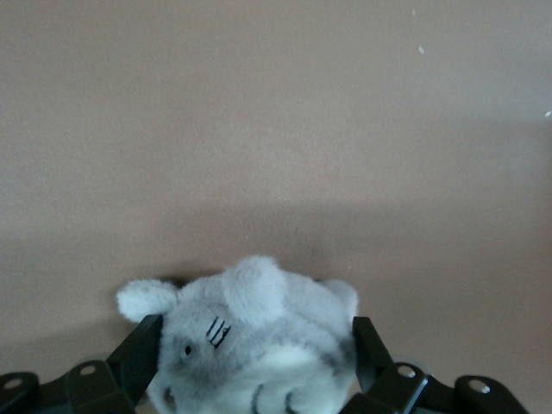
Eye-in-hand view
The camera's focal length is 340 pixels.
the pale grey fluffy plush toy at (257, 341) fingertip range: 4.3 cm.
